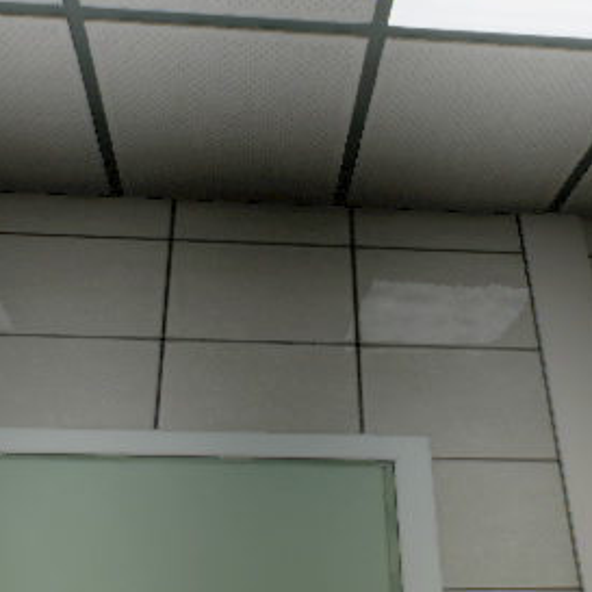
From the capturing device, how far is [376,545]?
2.50m

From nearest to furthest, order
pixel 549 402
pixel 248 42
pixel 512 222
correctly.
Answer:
pixel 248 42
pixel 549 402
pixel 512 222

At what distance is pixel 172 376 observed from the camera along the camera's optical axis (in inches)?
110

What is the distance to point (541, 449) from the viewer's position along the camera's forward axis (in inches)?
109

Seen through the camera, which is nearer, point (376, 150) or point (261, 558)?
point (261, 558)

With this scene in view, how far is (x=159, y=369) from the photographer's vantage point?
9.18ft

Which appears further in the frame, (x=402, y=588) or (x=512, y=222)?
(x=512, y=222)

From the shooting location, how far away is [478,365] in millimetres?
2926

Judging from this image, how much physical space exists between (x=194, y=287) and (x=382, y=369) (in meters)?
0.88

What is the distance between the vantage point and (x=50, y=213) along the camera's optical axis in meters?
3.12

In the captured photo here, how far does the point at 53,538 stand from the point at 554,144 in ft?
8.10

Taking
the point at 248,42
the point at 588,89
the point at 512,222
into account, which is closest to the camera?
the point at 248,42

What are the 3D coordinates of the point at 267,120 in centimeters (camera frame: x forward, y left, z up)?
(275, 11, 67)

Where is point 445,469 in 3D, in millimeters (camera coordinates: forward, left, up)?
(2695, -587, -690)

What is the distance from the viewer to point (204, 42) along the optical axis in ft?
7.94

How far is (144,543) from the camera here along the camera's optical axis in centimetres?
244

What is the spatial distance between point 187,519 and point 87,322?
93cm

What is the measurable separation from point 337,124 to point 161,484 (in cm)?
154

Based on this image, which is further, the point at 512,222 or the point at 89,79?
the point at 512,222

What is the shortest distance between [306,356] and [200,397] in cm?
47

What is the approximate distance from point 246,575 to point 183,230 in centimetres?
151

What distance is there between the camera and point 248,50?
8.06ft

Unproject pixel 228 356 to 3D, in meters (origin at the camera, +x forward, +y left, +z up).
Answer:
(2.85, 0.28, -0.26)
